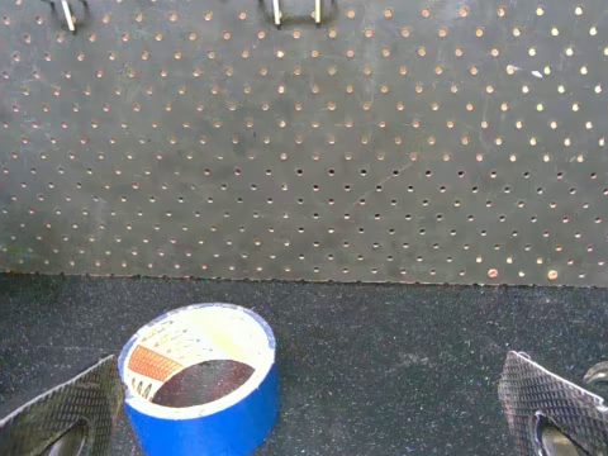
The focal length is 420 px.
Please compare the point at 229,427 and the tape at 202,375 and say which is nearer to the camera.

the point at 229,427

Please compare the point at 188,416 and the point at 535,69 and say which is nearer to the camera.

the point at 188,416

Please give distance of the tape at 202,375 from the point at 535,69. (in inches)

approx. 12.7 inches

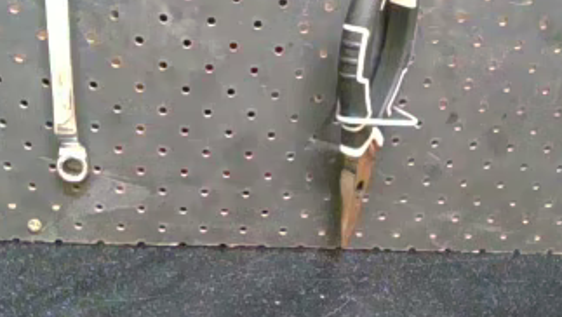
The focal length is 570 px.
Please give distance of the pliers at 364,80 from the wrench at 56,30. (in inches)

approx. 6.5 inches

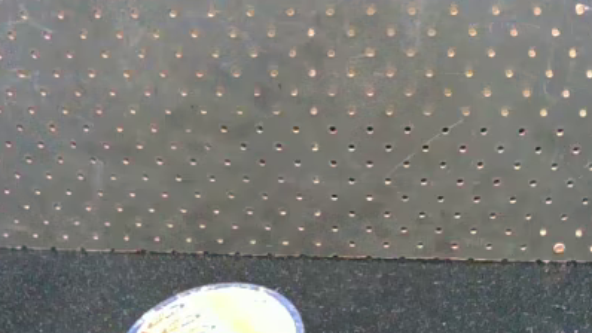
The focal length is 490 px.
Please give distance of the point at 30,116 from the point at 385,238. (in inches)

approx. 10.9 inches

